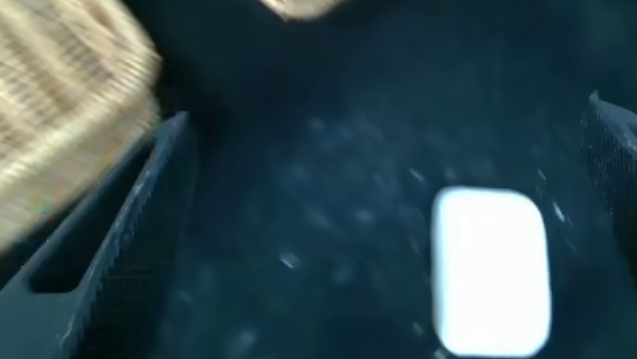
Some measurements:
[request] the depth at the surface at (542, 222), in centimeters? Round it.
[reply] 32 cm
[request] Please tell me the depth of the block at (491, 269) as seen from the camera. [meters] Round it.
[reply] 0.28 m
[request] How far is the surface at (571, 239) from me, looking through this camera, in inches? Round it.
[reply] 12 in
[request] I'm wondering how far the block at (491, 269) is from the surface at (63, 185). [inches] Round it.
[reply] 8 in
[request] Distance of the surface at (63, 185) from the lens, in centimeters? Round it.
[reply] 24 cm
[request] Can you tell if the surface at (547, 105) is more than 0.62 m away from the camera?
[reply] nope
